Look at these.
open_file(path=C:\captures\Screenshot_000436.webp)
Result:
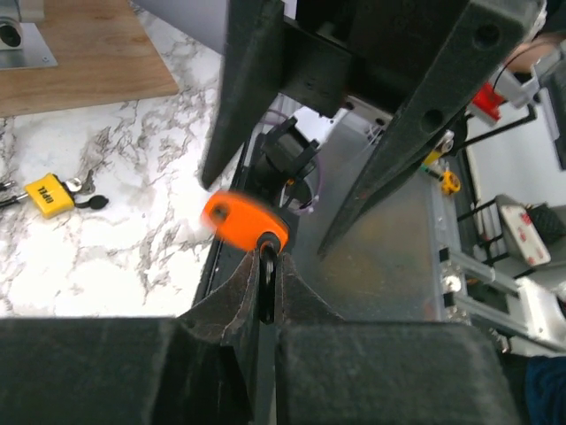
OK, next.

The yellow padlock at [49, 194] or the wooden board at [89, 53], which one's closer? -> The yellow padlock.
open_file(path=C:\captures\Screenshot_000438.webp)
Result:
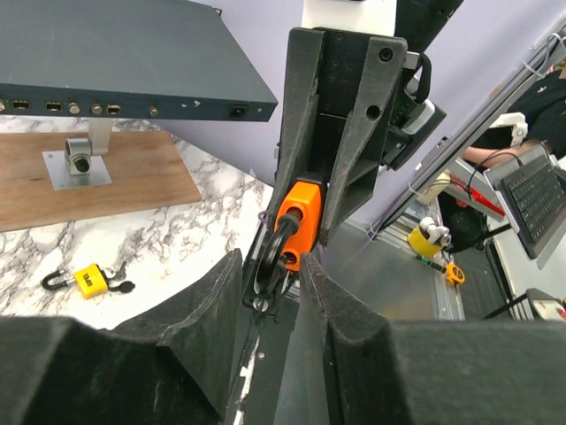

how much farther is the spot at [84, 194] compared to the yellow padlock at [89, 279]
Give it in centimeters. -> 10.6 cm.
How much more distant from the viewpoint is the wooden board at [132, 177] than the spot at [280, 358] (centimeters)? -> 10.0 cm.
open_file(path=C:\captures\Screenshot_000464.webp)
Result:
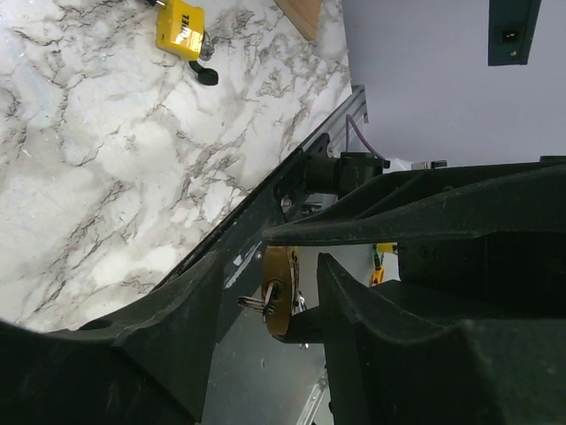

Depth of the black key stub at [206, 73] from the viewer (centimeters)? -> 36.9 cm.
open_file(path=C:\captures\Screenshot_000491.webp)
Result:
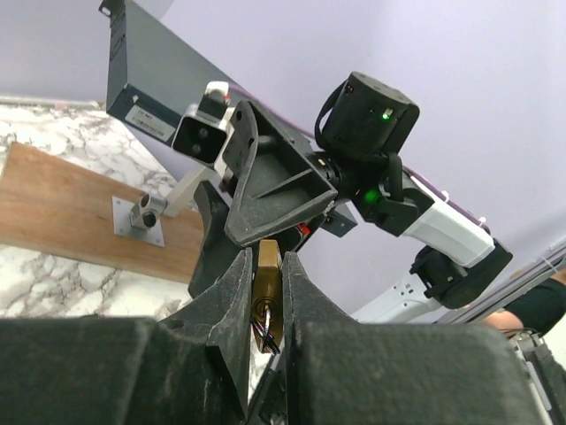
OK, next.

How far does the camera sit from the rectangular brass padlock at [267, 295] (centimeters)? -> 12.5 cm.
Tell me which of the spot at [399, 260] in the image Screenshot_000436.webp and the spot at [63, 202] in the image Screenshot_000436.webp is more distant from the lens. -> The spot at [399, 260] in the image Screenshot_000436.webp.
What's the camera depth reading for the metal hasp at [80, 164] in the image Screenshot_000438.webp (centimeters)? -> 63.6 cm.
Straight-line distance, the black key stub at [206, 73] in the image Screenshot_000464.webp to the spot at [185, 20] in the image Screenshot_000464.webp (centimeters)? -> 5.6 cm.
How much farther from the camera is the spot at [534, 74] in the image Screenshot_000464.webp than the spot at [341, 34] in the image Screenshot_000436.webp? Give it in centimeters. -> 44.8 cm.
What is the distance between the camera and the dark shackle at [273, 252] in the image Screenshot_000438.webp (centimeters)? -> 15.2 cm.
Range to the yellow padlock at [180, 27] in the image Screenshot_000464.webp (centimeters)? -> 32.2 cm.
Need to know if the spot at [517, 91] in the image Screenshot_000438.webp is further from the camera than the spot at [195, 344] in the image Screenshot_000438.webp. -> Yes.
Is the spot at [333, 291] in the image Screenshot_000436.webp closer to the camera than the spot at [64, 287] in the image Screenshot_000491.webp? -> No.
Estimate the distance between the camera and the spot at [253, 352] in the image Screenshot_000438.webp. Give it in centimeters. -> 60.7 cm.
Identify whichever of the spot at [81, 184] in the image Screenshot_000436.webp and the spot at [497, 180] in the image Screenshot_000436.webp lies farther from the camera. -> The spot at [497, 180] in the image Screenshot_000436.webp.
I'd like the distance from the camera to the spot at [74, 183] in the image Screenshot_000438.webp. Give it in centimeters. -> 64.7 cm.
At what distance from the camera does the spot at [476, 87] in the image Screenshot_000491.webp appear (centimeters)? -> 71.9 cm.
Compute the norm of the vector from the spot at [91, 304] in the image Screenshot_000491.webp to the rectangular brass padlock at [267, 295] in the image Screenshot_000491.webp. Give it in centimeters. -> 47.5 cm.
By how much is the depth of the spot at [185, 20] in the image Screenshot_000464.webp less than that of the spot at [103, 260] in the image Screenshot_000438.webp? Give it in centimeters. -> 27.3 cm.
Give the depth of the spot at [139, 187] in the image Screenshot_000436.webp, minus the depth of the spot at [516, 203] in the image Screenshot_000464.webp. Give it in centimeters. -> 39.9 cm.
